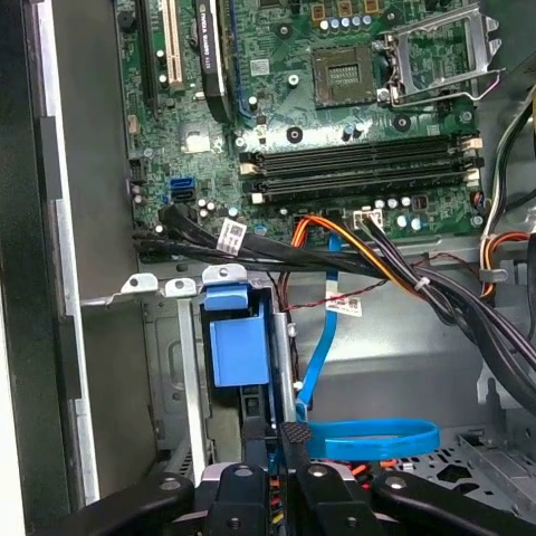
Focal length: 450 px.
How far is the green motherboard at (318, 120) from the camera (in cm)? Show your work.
Real span ≈ 24.3 cm
Edges: (125, 120), (475, 120)
Span in the image = 475 − 125 = 350 px
Distance from the camera = focal length × real span ÷ span in the image = 450 × 24.3 ÷ 350 = 31.2 cm
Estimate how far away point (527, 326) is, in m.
0.240
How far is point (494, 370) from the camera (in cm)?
20.8
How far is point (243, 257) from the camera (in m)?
0.254
